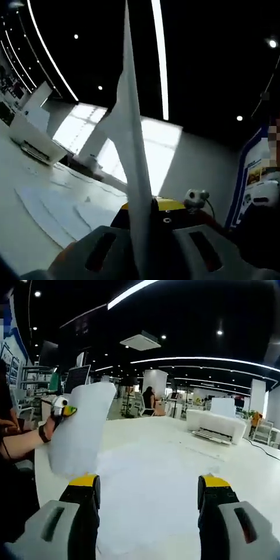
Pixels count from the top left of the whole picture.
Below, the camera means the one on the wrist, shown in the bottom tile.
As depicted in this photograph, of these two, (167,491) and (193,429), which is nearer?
(167,491)

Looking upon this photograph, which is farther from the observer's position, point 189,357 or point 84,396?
point 189,357

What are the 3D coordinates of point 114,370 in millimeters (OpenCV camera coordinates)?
(-1197, -2299, 5272)

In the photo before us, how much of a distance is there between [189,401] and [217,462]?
5350 mm

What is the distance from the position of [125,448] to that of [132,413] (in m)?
4.047

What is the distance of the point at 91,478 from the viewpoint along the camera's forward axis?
0.307ft

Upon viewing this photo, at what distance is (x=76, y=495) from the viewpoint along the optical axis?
6.7cm

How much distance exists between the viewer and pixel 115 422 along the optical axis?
0.817 meters

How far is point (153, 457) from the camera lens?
0.405m

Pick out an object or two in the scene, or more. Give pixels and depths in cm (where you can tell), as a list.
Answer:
- bench [276,484]
- printer [215,426]: 67.9 cm

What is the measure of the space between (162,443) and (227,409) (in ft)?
2.241

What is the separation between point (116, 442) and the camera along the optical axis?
505 mm

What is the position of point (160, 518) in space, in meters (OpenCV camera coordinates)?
(0.033, 0.180, 0.169)

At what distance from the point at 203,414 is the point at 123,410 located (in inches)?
179.10

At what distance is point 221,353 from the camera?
2.854 metres

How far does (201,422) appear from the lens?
0.745m

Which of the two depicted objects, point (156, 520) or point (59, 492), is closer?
point (156, 520)

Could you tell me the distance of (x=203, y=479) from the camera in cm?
8.7
